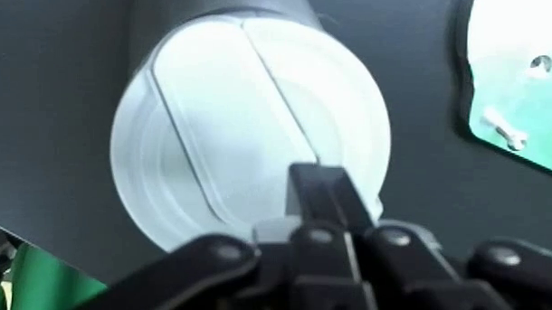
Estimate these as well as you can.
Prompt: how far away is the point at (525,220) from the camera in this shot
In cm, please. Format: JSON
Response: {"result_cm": 52.3}

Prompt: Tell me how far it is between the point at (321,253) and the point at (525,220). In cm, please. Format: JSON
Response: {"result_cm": 43.7}

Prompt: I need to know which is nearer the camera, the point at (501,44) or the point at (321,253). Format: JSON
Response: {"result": "point at (321,253)"}

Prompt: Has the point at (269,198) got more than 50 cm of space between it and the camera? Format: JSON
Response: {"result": false}

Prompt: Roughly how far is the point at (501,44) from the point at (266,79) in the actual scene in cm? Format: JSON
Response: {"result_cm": 29.2}

